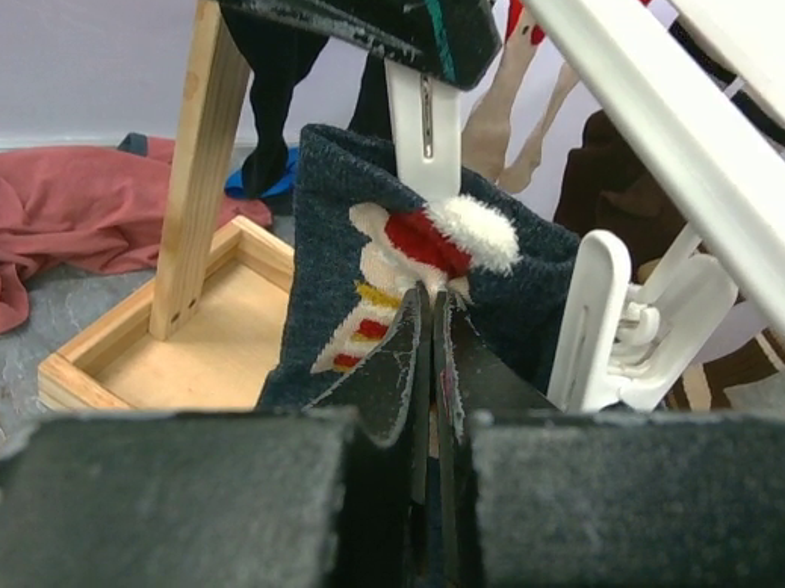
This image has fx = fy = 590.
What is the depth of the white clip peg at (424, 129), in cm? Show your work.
Actual size: about 1.5 cm
Endpoints: (393, 132), (459, 126)
Apparent size = sqrt((459 - 393)^2 + (132 - 126)^2) = 66 px
Distance from the camera = focal length * actual size / apparent size = 590 * 1.5 / 66 = 13.4 cm
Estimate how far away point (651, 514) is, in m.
0.031
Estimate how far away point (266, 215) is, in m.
0.679
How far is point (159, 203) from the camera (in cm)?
58.5
